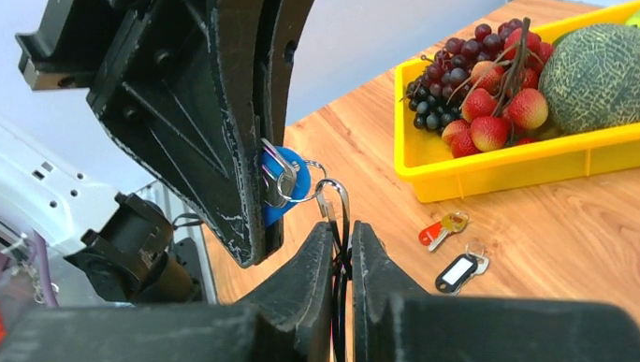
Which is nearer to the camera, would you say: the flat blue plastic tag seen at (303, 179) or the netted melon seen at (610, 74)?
the flat blue plastic tag

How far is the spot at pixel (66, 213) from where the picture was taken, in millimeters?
approximately 356 millimeters

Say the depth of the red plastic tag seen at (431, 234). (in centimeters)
approximately 41.9 centimeters

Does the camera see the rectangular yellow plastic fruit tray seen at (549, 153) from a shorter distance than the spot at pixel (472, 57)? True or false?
true

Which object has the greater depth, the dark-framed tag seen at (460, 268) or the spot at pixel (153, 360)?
the dark-framed tag seen at (460, 268)

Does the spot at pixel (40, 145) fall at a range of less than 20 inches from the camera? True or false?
true

